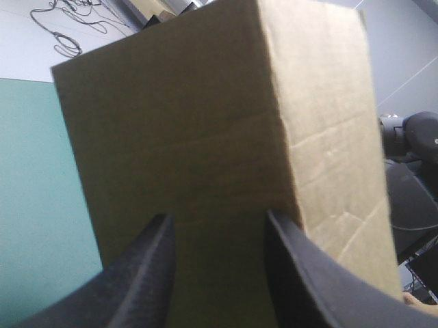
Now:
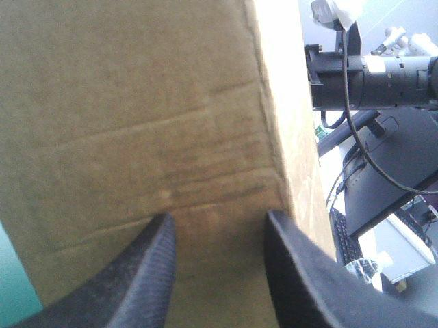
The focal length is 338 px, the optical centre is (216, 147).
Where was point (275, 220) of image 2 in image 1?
on the gripper
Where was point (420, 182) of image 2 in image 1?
[412, 244]
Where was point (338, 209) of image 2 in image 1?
hidden
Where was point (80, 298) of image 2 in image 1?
on the gripper
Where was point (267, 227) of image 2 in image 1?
on the gripper
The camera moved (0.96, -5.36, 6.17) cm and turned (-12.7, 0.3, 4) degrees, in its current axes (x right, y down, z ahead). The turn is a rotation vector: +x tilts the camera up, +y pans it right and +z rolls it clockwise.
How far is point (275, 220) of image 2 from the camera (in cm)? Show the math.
Match in image 1: it moves with the camera, so can't triangulate
Depth ≈ 10.6 cm
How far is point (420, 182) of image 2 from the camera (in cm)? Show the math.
Match in image 1: (412, 244)
Lens distortion: small
Corrected for the turn = (412, 244) rotated by (12.7, -0.3, -4) degrees = (407, 153)
Shift in y = 153 − 182 = -29 px
Pixels from centre = 153 − 147 = 6 px
Depth = (focal length × move down − pixels from centre × move ahead) ÷ shift = (338 × (-5.36) − 6 × 6.17) ÷ (-29) = (-1811.68 − 37.02) ÷ (-29) = -1848.7 ÷ (-29) = 63.7 cm
